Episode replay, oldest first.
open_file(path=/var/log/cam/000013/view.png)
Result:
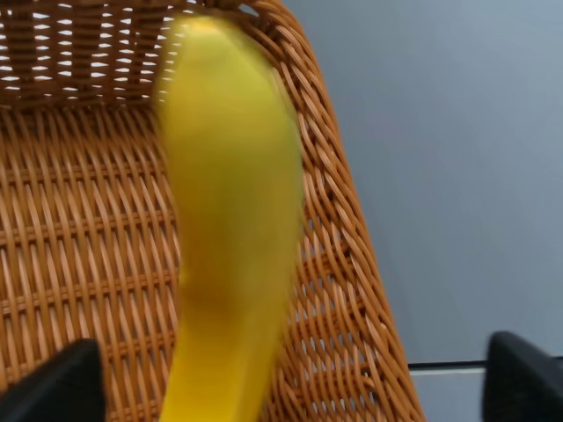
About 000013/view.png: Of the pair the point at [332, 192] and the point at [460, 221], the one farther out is the point at [460, 221].
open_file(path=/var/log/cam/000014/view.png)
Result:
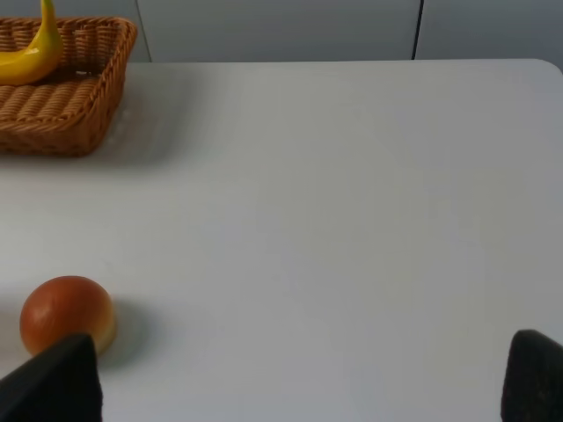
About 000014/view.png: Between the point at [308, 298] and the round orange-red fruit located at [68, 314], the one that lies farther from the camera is the point at [308, 298].
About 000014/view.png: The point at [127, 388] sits 0.390 meters from the camera.
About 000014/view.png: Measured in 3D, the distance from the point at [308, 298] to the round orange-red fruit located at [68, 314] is 0.181 meters.
